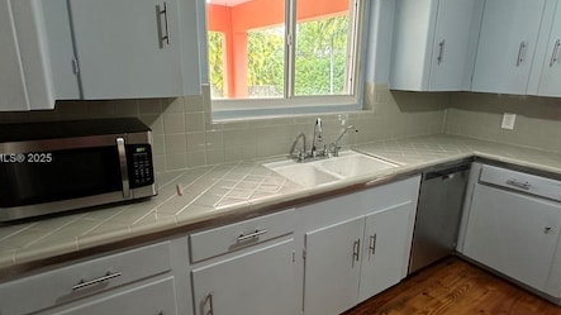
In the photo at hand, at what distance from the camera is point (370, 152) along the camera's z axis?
7.35ft

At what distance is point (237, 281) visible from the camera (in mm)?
1427

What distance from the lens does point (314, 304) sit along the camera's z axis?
1758mm

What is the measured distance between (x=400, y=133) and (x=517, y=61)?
3.02 feet

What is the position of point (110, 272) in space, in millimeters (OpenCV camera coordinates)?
(-580, 396, 1140)

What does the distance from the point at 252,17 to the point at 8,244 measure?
219 centimetres

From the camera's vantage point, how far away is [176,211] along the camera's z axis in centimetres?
127

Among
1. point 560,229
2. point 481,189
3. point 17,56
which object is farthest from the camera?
point 481,189

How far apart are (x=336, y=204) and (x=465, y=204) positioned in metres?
1.32

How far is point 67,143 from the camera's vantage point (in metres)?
1.17

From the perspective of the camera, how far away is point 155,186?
1.36 meters

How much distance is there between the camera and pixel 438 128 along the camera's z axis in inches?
114

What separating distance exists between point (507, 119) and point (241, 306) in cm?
244

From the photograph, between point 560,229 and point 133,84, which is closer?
point 133,84

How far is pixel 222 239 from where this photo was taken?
1.34m

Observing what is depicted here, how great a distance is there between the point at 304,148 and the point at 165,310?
124 centimetres

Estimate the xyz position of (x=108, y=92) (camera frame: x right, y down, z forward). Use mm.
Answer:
(-632, -238, 1229)

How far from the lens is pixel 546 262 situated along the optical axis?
2.00m

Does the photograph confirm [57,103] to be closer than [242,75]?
Yes

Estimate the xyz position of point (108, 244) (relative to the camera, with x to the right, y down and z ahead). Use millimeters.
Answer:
(-571, 291, 1108)

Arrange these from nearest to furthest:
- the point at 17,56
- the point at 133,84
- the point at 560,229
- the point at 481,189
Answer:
the point at 17,56 < the point at 133,84 < the point at 560,229 < the point at 481,189

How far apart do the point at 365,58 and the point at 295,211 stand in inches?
56.9

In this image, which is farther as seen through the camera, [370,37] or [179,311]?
[370,37]
